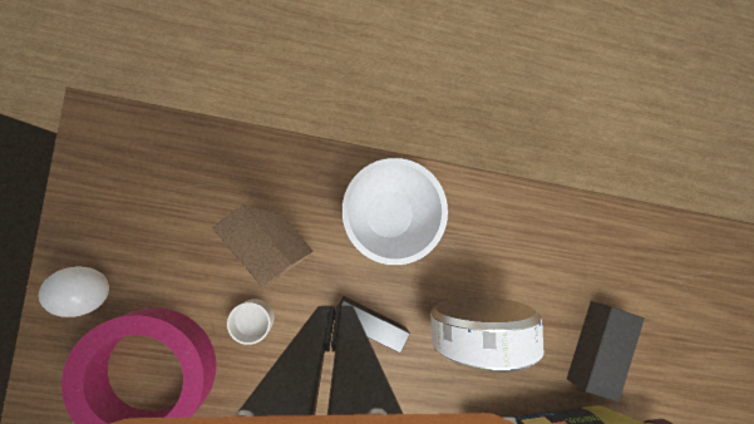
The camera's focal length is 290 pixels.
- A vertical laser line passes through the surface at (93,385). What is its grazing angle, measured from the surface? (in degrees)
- 0 degrees
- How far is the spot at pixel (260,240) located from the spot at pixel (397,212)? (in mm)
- 144 mm
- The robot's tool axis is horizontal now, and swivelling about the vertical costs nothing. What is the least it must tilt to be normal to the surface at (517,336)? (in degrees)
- 85 degrees
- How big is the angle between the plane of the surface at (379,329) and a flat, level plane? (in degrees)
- 0 degrees
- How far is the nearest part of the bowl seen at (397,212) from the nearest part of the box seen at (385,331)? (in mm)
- 47 mm
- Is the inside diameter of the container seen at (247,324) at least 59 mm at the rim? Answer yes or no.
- no
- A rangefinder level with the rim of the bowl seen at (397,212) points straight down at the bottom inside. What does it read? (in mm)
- 34 mm
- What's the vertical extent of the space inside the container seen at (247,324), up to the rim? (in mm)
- 13 mm
